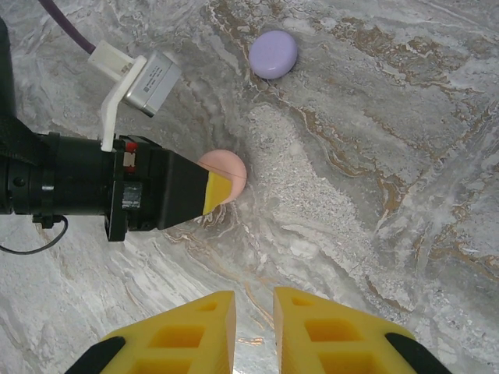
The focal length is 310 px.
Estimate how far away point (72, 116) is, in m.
0.403
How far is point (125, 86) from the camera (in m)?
0.177
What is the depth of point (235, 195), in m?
0.274
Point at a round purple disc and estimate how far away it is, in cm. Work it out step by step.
Location: (274, 51)
Endpoints: (250, 62), (296, 47)
Apparent size = √((296 - 250)² + (62 - 47)²) = 48 px
True size ≈ 4.8 cm
Depth = focal length × true size / apparent size = 310 × 4.8 / 48 = 31.0 cm
